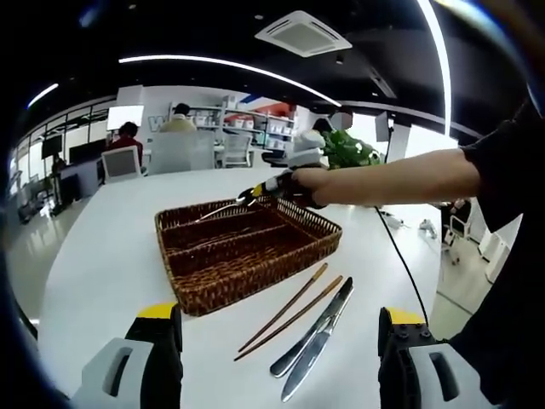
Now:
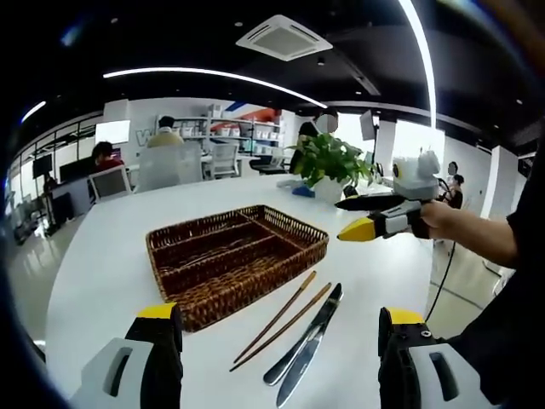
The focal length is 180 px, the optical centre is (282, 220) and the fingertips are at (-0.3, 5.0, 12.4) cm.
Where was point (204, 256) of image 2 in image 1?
[215, 240]
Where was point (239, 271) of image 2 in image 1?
[250, 257]
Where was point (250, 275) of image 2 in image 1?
[262, 261]
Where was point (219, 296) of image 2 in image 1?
[229, 280]
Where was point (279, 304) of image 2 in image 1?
[289, 293]
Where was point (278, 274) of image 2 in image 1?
[290, 263]
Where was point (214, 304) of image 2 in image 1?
[223, 288]
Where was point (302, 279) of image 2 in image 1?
[314, 270]
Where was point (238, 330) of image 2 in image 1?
[247, 316]
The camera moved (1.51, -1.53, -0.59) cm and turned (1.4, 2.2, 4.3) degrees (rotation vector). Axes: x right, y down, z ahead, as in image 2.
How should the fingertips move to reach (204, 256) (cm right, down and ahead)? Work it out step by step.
Match in image 1: (215, 240)
Lens distortion: small
Without the rotation = (215, 240) rotated by (-1.4, -2.2, -4.3) degrees = (209, 250)
Shift in y = 250 - 256 = -6 px, too small to triangulate
Depth ~ 33.7 cm
Right of the camera ~ -15.8 cm
Down from the camera ~ 7.4 cm
From the fingertips = (right, down, depth) - fingertips = (-15.8, 7.4, 33.7) - (-0.3, 5.0, 12.4) = (-15.5, 2.4, 21.3) cm
Would closing now pinch that exact spot? no
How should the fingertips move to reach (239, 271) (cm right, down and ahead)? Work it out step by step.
Match in image 1: (250, 257)
Lens distortion: small
Without the rotation = (250, 257) rotated by (-1.4, -2.2, -4.3) degrees = (246, 264)
Shift in x = 246 - 239 = 7 px, too small to triangulate
Depth ~ 31.9 cm
Right of the camera ~ -7.9 cm
Down from the camera ~ 9.5 cm
From the fingertips = (right, down, depth) - fingertips = (-7.9, 9.5, 31.9) - (-0.3, 5.0, 12.4) = (-7.6, 4.5, 19.5) cm
Would closing now pinch that exact spot? no
